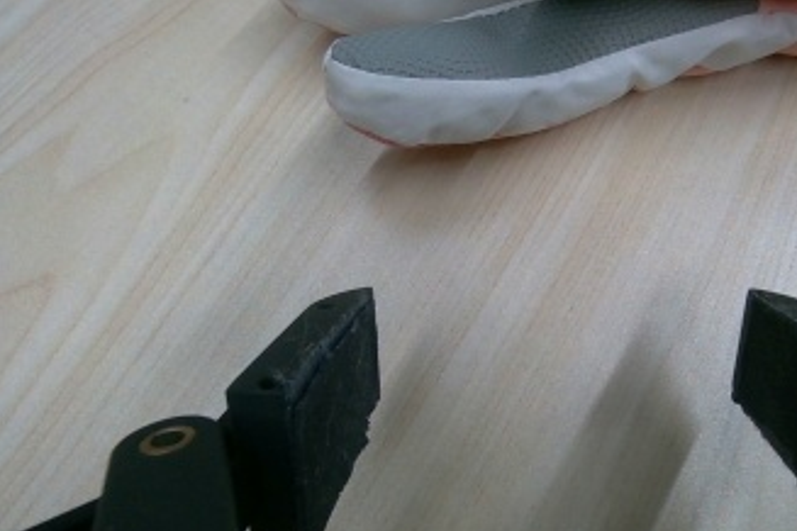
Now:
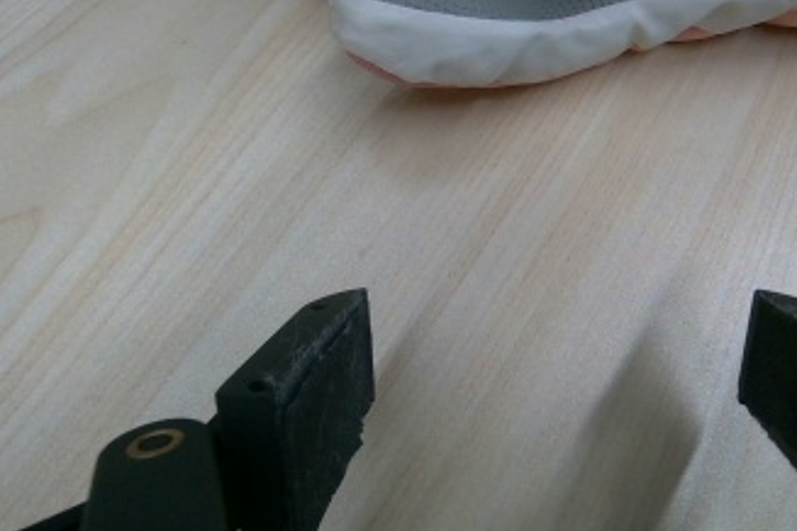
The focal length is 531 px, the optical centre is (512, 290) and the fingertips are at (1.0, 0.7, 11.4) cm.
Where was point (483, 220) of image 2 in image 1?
[486, 271]
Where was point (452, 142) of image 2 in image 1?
[452, 191]
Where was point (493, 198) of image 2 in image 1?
[495, 248]
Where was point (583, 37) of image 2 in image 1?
[581, 88]
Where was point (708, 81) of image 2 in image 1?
[710, 115]
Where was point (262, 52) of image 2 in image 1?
[262, 106]
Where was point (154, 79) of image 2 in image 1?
[157, 139]
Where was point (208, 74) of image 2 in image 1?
[209, 131]
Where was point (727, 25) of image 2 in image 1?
[728, 62]
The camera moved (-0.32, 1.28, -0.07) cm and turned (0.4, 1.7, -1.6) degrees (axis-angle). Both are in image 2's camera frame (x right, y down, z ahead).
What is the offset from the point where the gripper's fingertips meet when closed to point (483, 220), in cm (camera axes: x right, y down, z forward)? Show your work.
Same point in image 1: (486, 271)
Lens distortion: small
Without the rotation = (486, 271) rotated by (-0.4, -1.7, 1.6) degrees = (471, 274)
Parallax in y = 274 − 220 = 54 px
Pixels from centre = 274 − 290 = -16 px
Depth = (focal length × move down − pixels from centre × move ahead) / parallax = (531 × 1.28 − (-16) × (-0.07)) / 54 = (679.68 − 1.12) / 54 = 678.56 / 54 = 12.6 cm
Right of the camera = (x − centre x) × depth / focal length = (483 − 512) × 12.6 / 531 = -0.7 cm
Down from the camera = (y − centre y) × depth / focal length = (220 − 290) × 12.6 / 531 = -1.7 cm
From the fingertips = (right, down, depth) − fingertips = (-0.7, -1.7, 12.6) − (1.0, 0.7, 11.4) = (-1.7, -2.4, 1.2) cm
Is that point where the fingertips would close? no
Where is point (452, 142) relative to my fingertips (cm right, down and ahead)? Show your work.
Same point in image 1: (452, 191)
Lens distortion: small
Without the rotation = (452, 191) rotated by (-0.4, -1.7, 1.6) degrees = (439, 193)
Parallax in y = 193 − 142 = 51 px
Pixels from centre = 193 − 290 = -97 px
Depth = (focal length × move down − pixels from centre × move ahead) / parallax = (531 × 1.28 − (-97) × (-0.07)) / 51 = (679.68 − 6.79) / 51 = 672.89 / 51 = 13.2 cm
Right of the camera = (x − centre x) × depth / focal length = (452 − 512) × 13.2 / 531 = -1.5 cm
Down from the camera = (y − centre y) × depth / focal length = (142 − 290) × 13.2 / 531 = -3.7 cm
From the fingertips = (right, down, depth) − fingertips = (-1.5, -3.7, 13.2) − (1.0, 0.7, 11.4) = (-2.5, -4.4, 1.8) cm
Is that point where the fingertips would close? no
